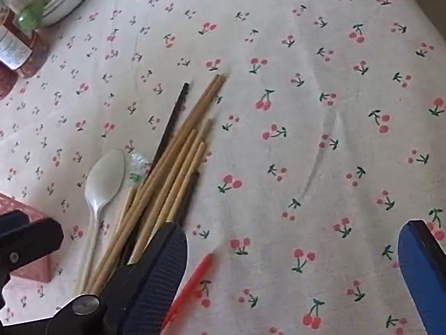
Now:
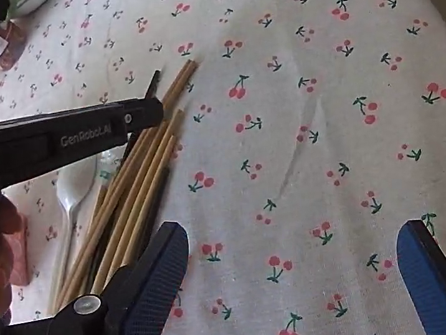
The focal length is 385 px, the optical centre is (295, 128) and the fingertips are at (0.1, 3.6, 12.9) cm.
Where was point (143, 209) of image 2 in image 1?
[173, 209]
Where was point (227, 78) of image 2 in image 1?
[253, 91]
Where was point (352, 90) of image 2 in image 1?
[367, 104]
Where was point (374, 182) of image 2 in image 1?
[387, 183]
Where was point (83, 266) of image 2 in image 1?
[110, 263]
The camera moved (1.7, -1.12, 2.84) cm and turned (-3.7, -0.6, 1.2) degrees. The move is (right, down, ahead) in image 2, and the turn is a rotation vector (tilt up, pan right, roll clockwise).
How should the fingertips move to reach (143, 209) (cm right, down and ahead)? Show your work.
In image 1: (173, 209)
Lens distortion: too large to triangulate
Depth ≈ 23.3 cm
Right of the camera ≈ -9.9 cm
Down from the camera ≈ 5.3 cm
From the fingertips = (right, down, depth) − fingertips = (-9.9, 5.3, 23.3) − (0.1, 3.6, 12.9) = (-10.0, 1.7, 10.4) cm
Would the fingertips close on that exact spot? no
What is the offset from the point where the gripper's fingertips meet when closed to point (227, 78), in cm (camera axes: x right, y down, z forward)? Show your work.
In image 1: (253, 91)
Lens distortion: small
Corrected for the turn = (253, 91) rotated by (3.7, 0.6, -1.2) degrees = (256, 67)
Shift in x = 256 − 227 = 29 px
Pixels from centre = 256 − 295 = -39 px
Depth = (focal length × move right − pixels from centre × move ahead) / shift = (385 × 1.7 − (-39) × 2.84) / 29 = (654.5 − (-110.76)) / 29 = 765.26 / 29 = 26.4 cm
Right of the camera ≈ -4.8 cm
Down from the camera ≈ -3.5 cm
From the fingertips = (right, down, depth) − fingertips = (-4.8, -3.5, 26.4) − (0.1, 3.6, 12.9) = (-4.9, -7.1, 13.5) cm
Would the fingertips close on that exact spot? no
